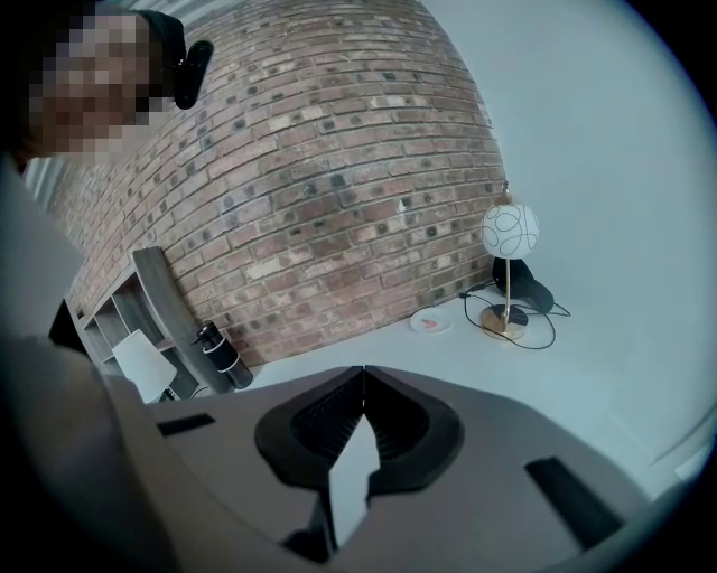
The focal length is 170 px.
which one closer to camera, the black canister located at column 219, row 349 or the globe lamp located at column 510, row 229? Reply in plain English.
The globe lamp is closer to the camera.

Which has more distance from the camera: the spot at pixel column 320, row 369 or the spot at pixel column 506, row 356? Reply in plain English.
Looks like the spot at pixel column 320, row 369.

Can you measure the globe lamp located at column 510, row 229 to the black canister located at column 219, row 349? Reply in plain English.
Just about 82.2 centimeters.

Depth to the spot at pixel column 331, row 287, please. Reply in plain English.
The spot at pixel column 331, row 287 sits about 54.5 centimeters away.

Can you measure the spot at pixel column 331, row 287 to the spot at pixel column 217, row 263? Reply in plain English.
My estimate is 38.5 centimeters.

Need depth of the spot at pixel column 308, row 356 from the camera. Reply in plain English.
I'd estimate 57.8 centimeters.

